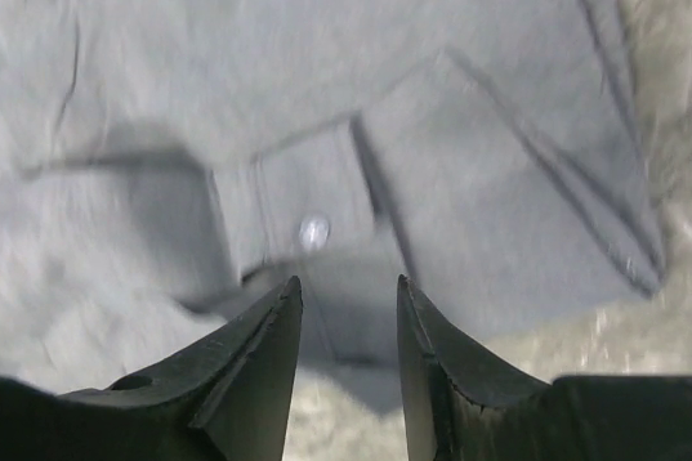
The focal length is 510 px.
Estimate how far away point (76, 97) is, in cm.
26.1
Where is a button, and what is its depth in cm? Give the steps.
Position in the image: (315, 231)
Edges: (314, 216), (314, 251)
Apparent size = 251 - 216 = 35 px
Real size ≈ 1.7 cm
Depth = focal length * real size / apparent size = 510 * 1.7 / 35 = 24.8 cm
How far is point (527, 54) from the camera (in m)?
0.173
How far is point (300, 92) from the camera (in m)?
0.211
